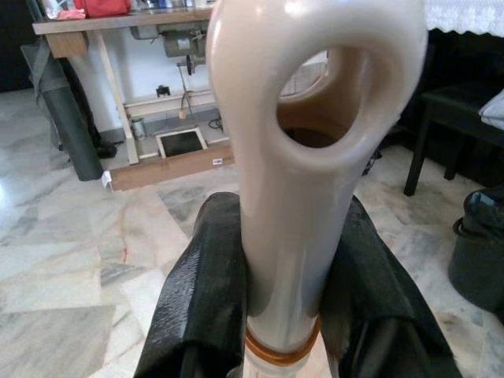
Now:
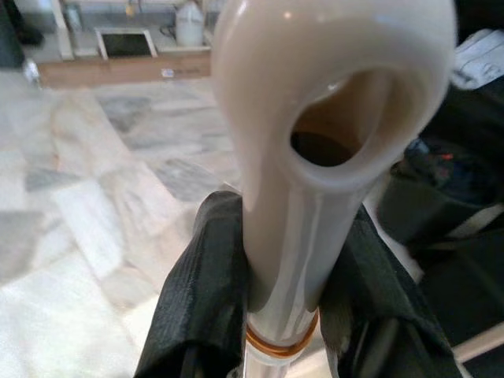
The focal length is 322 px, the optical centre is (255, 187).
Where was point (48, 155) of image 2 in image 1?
[118, 250]
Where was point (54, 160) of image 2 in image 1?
[124, 254]
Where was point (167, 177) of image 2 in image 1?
hidden
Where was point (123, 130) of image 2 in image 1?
[181, 218]
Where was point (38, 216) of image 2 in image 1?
[110, 309]
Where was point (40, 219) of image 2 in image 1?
[112, 312]
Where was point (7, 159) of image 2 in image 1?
[86, 257]
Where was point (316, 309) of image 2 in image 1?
on the gripper
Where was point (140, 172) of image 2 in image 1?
hidden
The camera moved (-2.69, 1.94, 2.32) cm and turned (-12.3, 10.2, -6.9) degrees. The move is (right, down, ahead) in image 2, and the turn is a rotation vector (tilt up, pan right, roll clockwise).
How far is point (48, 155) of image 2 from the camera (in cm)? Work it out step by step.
In image 1: (118, 250)
Lens distortion: small
Without the rotation = (118, 250) rotated by (12.3, -10.2, 6.9) degrees = (43, 161)
Shift in y = 161 − 155 = 6 px, too small to triangulate
Estimated depth ≈ 105.1 cm
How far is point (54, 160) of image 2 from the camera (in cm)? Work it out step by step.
In image 1: (124, 254)
Lens distortion: small
Without the rotation = (124, 254) rotated by (12.3, -10.2, 6.9) degrees = (50, 166)
Shift in y = 166 − 160 = 6 px, too small to triangulate
Estimated depth ≈ 104.3 cm
